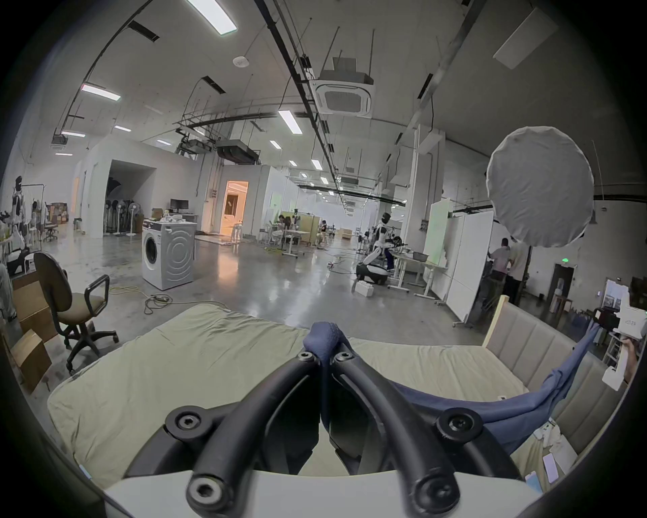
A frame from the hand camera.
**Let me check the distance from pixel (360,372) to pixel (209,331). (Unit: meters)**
0.983 m

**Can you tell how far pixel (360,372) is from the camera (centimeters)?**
7.2 cm

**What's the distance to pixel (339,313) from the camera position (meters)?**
2.408 m

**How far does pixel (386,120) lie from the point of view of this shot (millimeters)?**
5183 mm

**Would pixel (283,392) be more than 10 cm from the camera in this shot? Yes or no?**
No

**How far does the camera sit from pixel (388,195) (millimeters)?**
7026 mm

